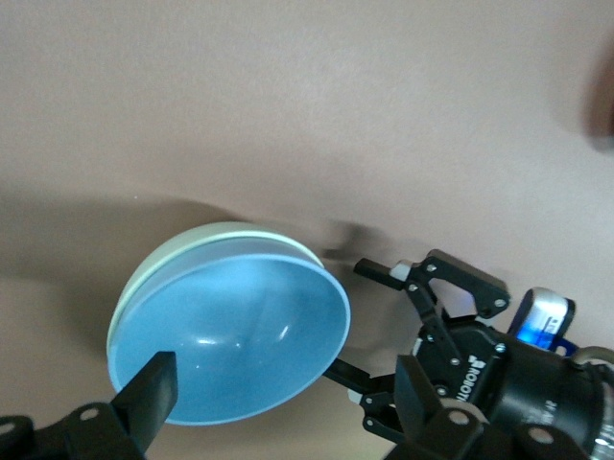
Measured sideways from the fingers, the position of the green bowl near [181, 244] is 58 millimetres to the left.
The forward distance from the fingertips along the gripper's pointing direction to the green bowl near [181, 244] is 38 millimetres.
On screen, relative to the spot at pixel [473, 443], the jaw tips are higher.
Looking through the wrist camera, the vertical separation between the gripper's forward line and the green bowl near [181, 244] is 53 millimetres up.
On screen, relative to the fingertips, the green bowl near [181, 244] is higher.
